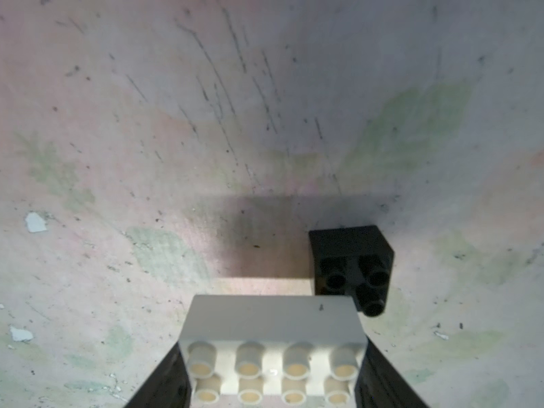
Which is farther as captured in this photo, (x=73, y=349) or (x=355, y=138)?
(x=73, y=349)

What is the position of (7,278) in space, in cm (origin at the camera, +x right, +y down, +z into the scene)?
(-14.8, 3.9, 12.4)

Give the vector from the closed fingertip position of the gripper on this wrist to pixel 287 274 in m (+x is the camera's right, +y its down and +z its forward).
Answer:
(0.010, -0.018, 0.026)

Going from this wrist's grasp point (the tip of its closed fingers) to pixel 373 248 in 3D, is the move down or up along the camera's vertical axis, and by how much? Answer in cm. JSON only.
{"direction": "up", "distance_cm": 3.6}

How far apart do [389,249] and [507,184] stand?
0.056 m

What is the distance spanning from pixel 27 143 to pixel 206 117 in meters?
0.076

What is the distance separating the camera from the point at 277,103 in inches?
3.37

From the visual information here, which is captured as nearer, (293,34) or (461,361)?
(293,34)

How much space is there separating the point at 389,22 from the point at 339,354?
0.102m

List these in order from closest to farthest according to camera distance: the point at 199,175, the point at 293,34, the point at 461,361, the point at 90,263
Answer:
1. the point at 293,34
2. the point at 199,175
3. the point at 90,263
4. the point at 461,361

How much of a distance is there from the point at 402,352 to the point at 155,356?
16.4 centimetres

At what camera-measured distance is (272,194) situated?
101 millimetres

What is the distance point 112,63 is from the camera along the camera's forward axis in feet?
0.264

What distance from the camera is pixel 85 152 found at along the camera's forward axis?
94 millimetres

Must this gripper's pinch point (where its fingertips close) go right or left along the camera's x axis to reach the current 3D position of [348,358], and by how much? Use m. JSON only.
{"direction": "right", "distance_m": 0.027}

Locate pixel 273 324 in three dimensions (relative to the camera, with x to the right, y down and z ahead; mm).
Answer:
(0, 40, 80)

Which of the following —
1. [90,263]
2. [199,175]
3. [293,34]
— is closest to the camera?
[293,34]

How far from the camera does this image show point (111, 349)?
0.491ft

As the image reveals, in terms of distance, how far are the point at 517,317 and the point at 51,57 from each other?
248 mm

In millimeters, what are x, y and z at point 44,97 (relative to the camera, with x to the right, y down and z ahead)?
(-86, -37, 85)

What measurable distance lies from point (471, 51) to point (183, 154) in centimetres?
10.7

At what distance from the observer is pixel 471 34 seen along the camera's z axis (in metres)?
0.077

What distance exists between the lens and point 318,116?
0.087 metres

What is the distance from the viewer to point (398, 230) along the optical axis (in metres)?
0.108

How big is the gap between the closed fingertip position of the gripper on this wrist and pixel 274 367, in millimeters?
16

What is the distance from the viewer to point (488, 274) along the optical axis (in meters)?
0.119

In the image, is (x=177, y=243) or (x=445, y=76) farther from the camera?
(x=177, y=243)
